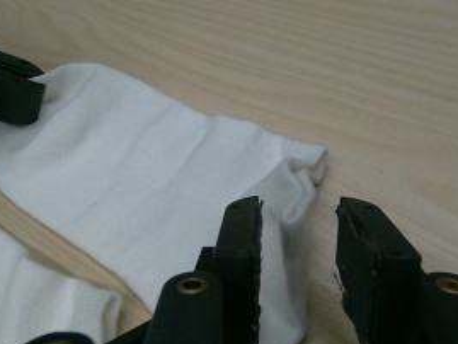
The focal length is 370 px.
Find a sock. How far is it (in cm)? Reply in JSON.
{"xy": [128, 167], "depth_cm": 16.3}
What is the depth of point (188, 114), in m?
0.17
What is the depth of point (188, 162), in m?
0.16
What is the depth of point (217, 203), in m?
0.14
